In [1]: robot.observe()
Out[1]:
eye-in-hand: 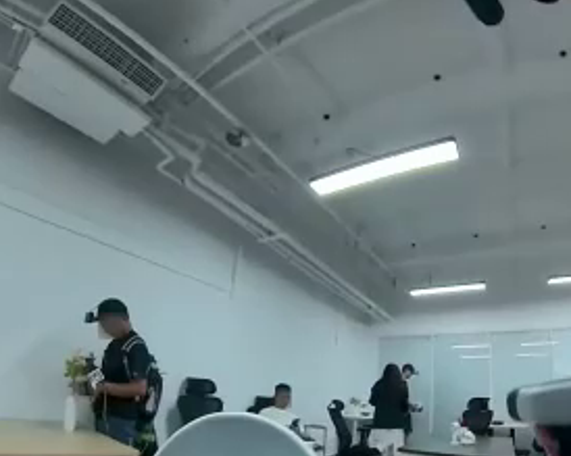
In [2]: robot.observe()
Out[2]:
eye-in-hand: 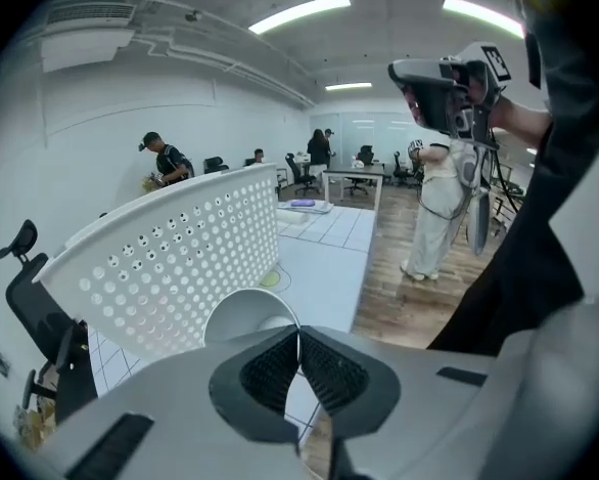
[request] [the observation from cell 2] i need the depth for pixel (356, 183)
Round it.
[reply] Maybe 3.7 m.
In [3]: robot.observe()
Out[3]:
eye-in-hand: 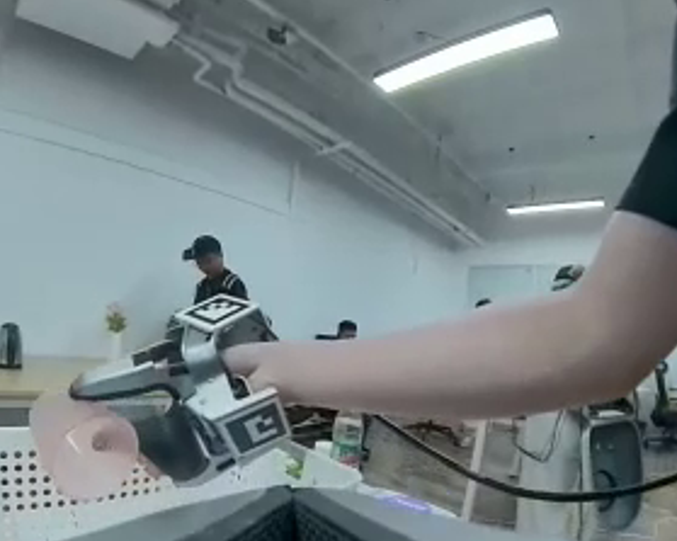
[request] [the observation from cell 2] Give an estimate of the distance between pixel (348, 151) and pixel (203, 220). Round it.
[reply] The distance is about 5.8 m.
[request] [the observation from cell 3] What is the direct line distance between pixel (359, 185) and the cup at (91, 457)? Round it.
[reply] I get 4.4 m.
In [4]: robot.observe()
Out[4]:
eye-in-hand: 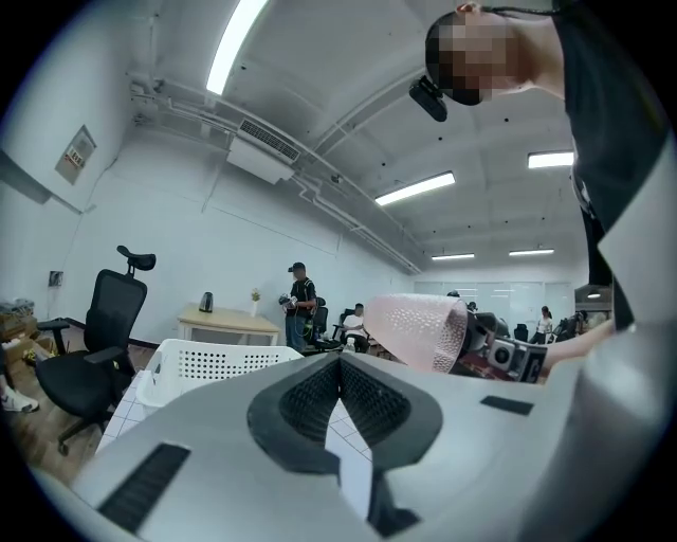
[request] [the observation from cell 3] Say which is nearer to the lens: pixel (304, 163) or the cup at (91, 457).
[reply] The cup at (91, 457) is nearer.
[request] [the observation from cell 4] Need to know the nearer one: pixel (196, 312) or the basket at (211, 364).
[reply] The nearer one is the basket at (211, 364).
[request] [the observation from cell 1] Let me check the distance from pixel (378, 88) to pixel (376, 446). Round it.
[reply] Close to 4.1 m.
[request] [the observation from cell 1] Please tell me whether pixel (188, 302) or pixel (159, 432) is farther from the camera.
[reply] Pixel (188, 302), it's more distant.
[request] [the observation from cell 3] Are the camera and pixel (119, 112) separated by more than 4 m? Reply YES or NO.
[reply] NO
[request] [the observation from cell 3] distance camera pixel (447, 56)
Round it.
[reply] 2.2 m from the camera.
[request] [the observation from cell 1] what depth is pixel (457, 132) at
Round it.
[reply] Maybe 3.1 m.
